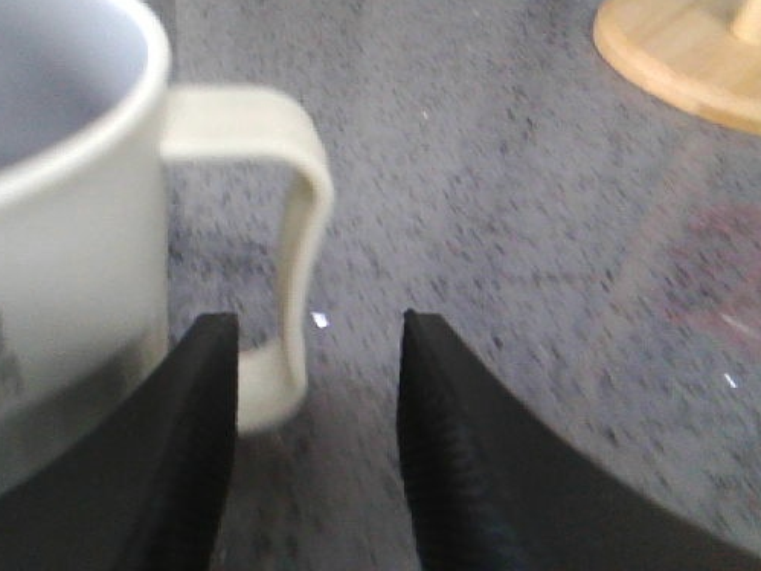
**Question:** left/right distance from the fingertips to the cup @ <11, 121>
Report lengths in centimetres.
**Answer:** left 6.1

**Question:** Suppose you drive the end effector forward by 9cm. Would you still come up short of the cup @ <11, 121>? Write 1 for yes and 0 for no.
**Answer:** 0

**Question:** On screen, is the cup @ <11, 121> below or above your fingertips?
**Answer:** above

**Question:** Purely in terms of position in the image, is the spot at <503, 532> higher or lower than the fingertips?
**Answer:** lower

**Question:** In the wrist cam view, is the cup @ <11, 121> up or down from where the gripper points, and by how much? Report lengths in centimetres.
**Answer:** up 3.2

